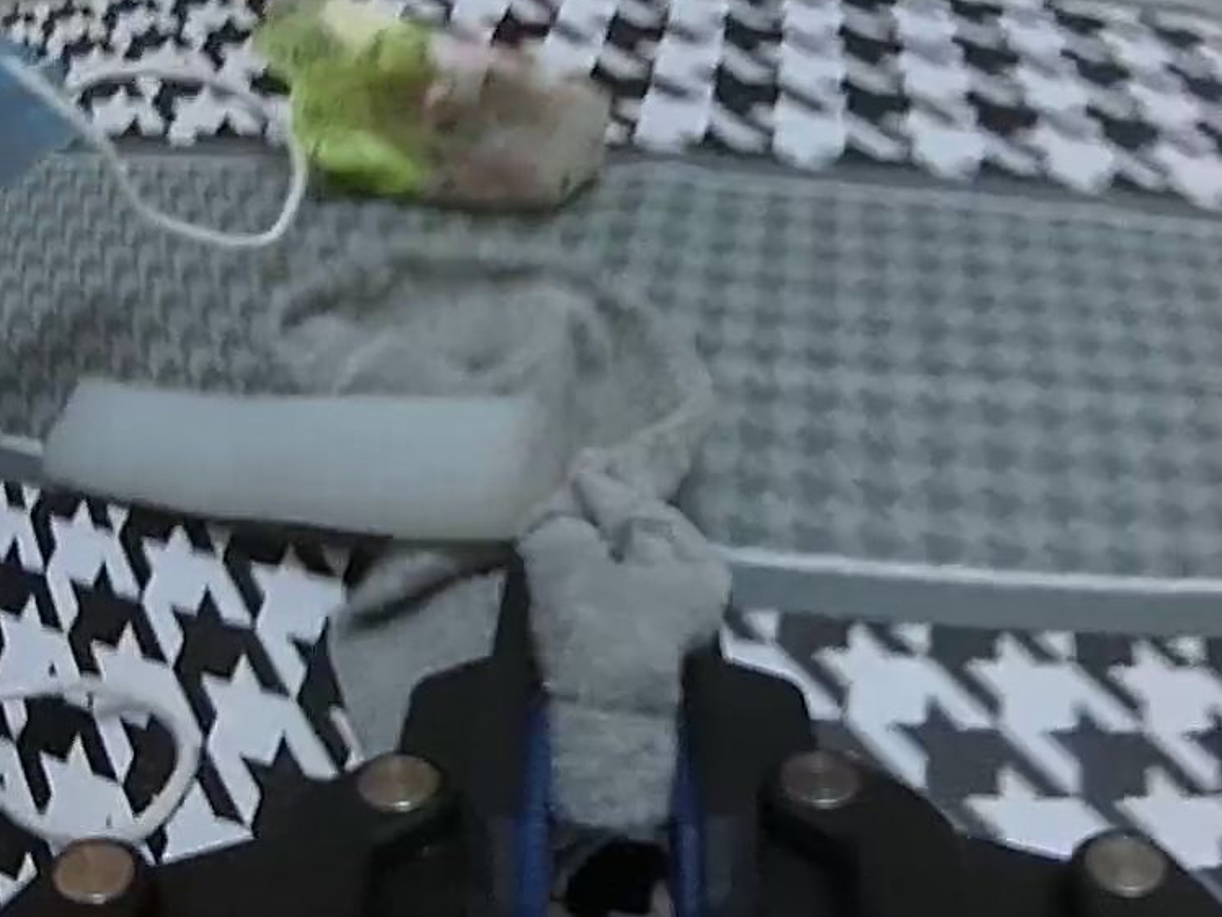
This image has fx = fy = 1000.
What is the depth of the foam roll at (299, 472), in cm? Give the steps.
Real size: about 2.2 cm
Edges: (297, 527), (303, 395)
Apparent size = sqrt((303 - 297)^2 + (527 - 395)^2) = 132 px
Depth = focal length * real size / apparent size = 1000 * 2.2 / 132 = 16.7 cm
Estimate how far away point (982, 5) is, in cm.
30.1
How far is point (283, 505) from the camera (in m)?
0.16
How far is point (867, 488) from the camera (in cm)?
17.1
